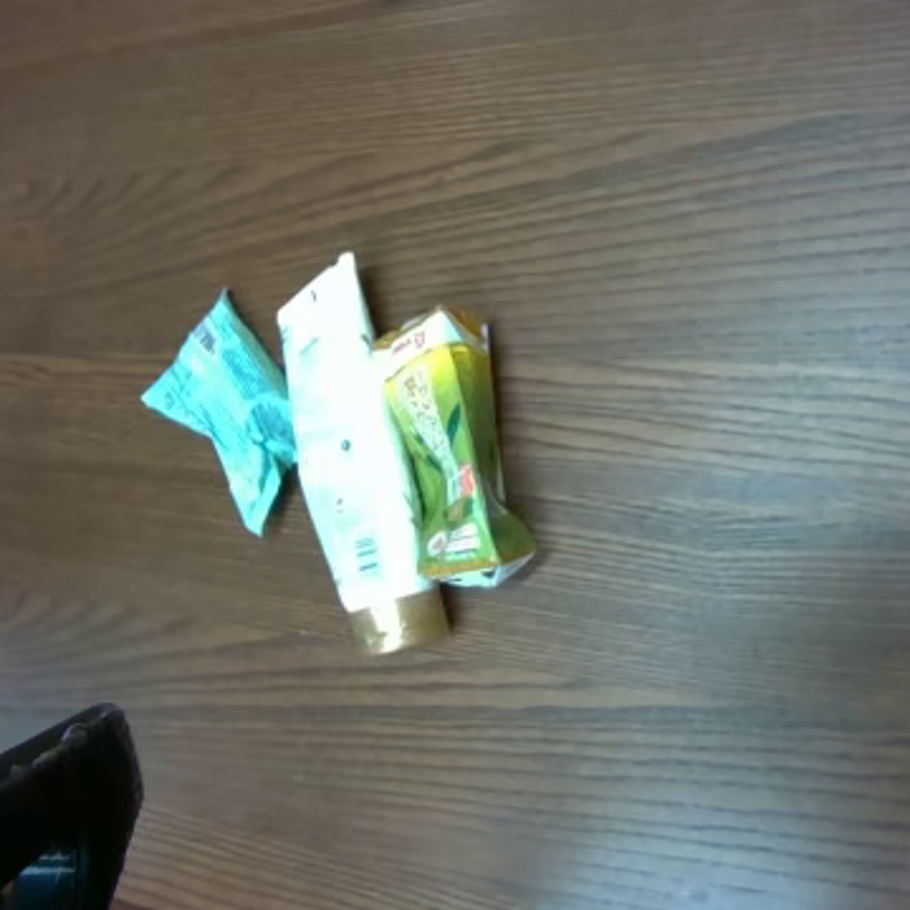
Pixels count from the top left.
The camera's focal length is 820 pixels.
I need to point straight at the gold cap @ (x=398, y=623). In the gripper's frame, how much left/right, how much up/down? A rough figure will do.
Go 3 inches left and 7 inches down.
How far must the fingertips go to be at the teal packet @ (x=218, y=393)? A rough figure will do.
I estimate 17 inches.
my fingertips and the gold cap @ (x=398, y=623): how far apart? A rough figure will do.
Something like 13 inches.
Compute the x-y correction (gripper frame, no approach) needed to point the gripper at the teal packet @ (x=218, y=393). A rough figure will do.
Move 7 inches left and 4 inches down.
